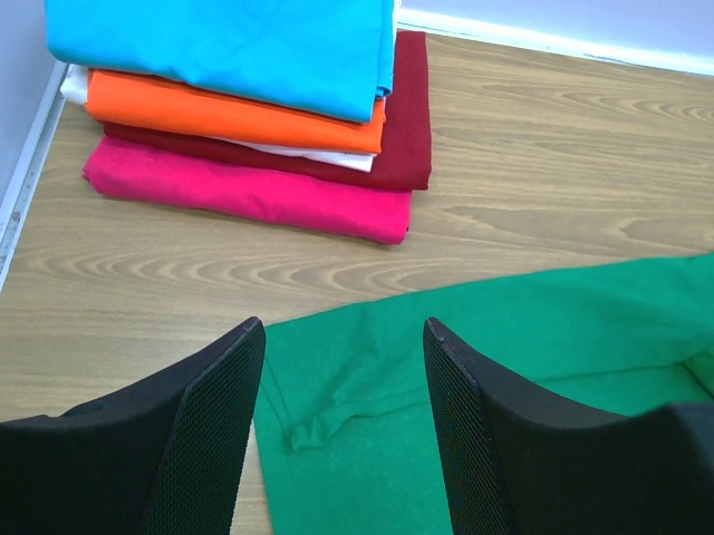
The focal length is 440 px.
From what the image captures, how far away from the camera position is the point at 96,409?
75mm

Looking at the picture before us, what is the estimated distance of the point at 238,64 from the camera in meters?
0.312

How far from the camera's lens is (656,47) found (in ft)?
1.793

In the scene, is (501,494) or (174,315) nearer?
(501,494)

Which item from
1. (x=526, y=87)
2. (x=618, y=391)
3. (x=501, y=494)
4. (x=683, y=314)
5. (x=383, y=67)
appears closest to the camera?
(x=501, y=494)

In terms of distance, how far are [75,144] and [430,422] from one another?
1.278 ft

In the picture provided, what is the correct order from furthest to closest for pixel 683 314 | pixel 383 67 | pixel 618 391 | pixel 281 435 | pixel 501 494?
pixel 683 314 > pixel 618 391 > pixel 383 67 > pixel 281 435 > pixel 501 494

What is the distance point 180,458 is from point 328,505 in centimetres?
26.7

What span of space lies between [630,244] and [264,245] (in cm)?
36.1

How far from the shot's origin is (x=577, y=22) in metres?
0.522

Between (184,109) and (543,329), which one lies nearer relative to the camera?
(184,109)

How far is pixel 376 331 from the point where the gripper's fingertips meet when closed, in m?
0.213

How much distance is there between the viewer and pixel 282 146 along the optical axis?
13.77 inches

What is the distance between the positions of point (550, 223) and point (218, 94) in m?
0.326

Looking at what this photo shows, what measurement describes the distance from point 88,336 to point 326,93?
0.842 ft

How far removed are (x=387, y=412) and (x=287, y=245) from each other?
16.3cm

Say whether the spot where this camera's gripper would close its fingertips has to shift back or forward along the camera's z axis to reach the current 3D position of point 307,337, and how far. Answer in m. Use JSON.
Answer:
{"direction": "forward", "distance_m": 0.201}

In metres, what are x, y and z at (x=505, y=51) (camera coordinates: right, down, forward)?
(0.172, -0.261, 0.511)

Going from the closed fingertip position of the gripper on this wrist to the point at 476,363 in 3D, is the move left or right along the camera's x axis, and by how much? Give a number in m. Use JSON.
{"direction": "right", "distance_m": 0.033}

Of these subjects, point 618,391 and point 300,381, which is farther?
point 618,391

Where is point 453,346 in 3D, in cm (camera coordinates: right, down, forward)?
(2.5, 1.9, 11.4)

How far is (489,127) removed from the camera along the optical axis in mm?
465

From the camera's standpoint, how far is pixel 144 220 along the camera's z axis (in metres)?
0.369

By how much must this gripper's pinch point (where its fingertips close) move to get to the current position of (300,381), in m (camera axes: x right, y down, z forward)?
(-0.039, 0.066, 0.189)

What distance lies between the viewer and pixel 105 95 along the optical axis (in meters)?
0.319

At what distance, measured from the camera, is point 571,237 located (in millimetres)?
430

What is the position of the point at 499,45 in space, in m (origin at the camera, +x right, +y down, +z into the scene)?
(0.166, -0.271, 0.515)
